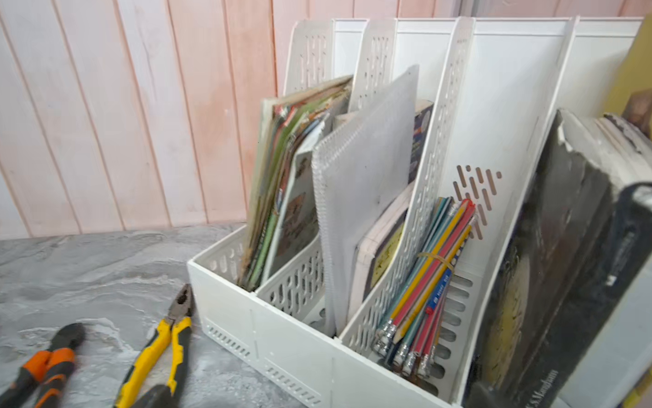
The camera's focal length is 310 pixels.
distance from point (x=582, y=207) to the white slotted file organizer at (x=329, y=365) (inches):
7.0
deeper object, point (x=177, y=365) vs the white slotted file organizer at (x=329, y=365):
point (x=177, y=365)
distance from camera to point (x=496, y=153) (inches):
13.8
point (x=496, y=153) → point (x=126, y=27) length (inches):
19.3
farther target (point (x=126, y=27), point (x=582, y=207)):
point (x=126, y=27)
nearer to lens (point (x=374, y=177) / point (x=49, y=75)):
point (x=374, y=177)
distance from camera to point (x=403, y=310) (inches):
11.2
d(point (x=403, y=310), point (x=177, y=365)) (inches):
8.7
